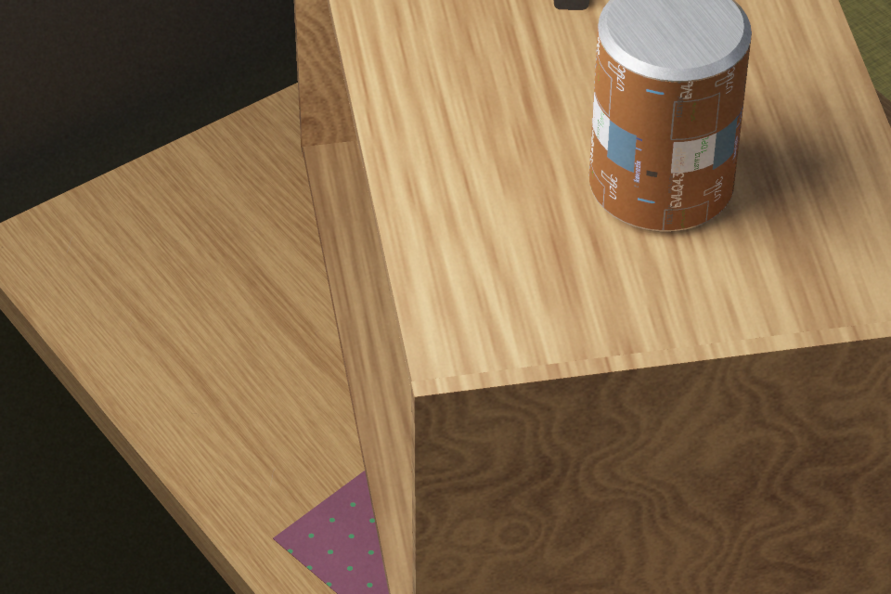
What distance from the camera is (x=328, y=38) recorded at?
1747mm

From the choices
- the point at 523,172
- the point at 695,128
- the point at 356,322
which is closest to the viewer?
the point at 695,128

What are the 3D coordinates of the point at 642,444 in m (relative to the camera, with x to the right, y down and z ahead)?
(0.098, 0.073, 1.349)

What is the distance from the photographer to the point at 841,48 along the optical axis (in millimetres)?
1463

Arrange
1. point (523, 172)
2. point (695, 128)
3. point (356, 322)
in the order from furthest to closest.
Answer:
point (356, 322), point (523, 172), point (695, 128)

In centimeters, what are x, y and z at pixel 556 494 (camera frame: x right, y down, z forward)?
(5.6, 9.9, 136.6)

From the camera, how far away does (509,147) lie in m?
1.410

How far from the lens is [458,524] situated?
1370 millimetres

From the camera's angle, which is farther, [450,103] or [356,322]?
[356,322]

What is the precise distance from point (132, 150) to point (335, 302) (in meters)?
0.234

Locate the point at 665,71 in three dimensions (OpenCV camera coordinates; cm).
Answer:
(10.4, -10.7, 128.9)

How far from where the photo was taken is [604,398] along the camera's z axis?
1.318 m

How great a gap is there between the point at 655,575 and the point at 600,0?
315mm

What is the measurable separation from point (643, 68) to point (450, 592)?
302 millimetres

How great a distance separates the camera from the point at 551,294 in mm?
1339

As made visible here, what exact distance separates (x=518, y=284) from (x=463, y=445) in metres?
0.085

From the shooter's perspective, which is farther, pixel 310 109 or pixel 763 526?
pixel 310 109

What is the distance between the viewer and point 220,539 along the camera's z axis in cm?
160.0

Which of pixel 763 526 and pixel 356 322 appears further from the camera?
pixel 356 322

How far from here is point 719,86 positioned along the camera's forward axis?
1300 millimetres

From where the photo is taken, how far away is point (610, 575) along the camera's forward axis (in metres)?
1.424

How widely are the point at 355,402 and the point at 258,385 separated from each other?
65 mm

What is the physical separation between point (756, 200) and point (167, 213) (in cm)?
52.5
